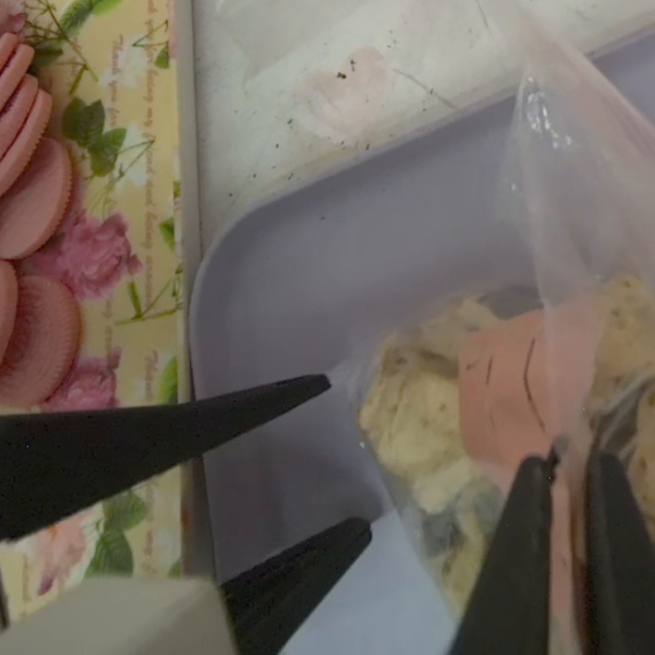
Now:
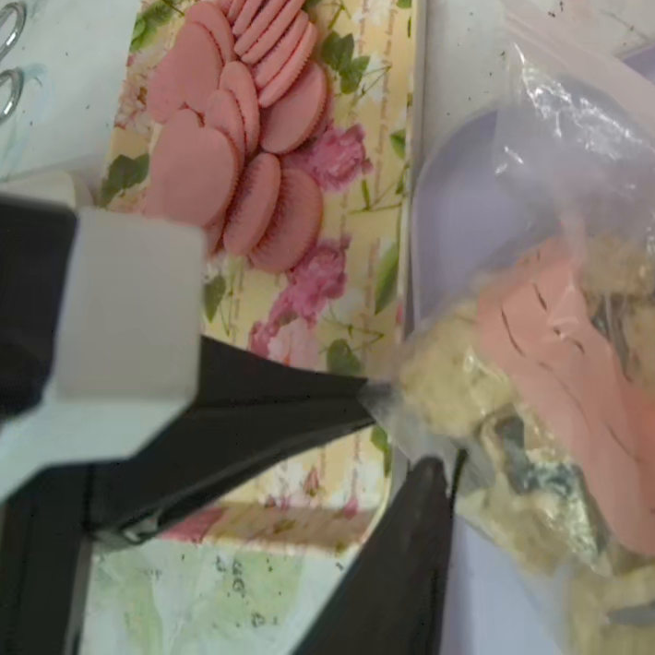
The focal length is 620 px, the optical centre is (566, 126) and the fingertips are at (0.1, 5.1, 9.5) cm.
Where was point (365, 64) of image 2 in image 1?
[121, 138]
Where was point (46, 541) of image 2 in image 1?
out of view
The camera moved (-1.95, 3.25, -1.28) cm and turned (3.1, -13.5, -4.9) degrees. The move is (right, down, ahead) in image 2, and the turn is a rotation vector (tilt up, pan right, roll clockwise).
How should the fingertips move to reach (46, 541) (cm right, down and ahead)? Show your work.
Match in image 1: out of view, so can't triangulate
Estimated depth ≈ 13.9 cm
Right of the camera ≈ -11.7 cm
Down from the camera ≈ 8.7 cm
Offset = (right, down, depth) - fingertips = (-11.7, 8.7, 13.9) - (0.1, 5.1, 9.5) = (-11.8, 3.6, 4.4) cm
Between the fingers? no
